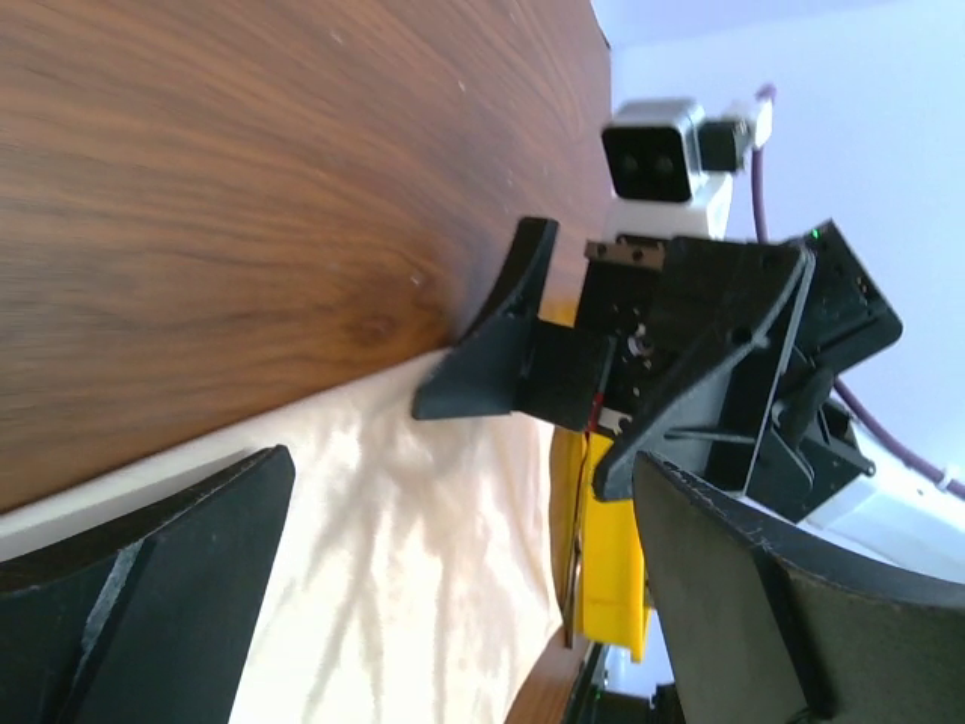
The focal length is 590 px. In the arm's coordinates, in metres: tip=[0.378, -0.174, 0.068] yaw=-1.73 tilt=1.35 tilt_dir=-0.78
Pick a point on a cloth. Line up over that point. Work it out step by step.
Cloth: pixel (410, 610)
Spot straight below the gripper: (273, 456)
Error right in the image ≈ 0.088 m
Error up in the image ≈ -0.071 m
Image right, in the arm's axes = (cos(yaw), sin(yaw)) = (cos(-1.73), sin(-1.73)) = (-0.159, -0.987)
Image up, in the arm's axes = (-sin(yaw), cos(yaw)) = (0.987, -0.159)
Move = error right × image right + error up × image up = 0.088 × (-0.159, -0.987) + (-0.071) × (0.987, -0.159) = (-0.084, -0.076) m
New position = tip + move = (0.378, -0.174) + (-0.084, -0.076) = (0.294, -0.250) m
Distance to move = √((-0.084)² + (-0.076)²) = 0.113 m
Already lined up (within 0.02 m)? 0.113 ≥ 0.02, so no
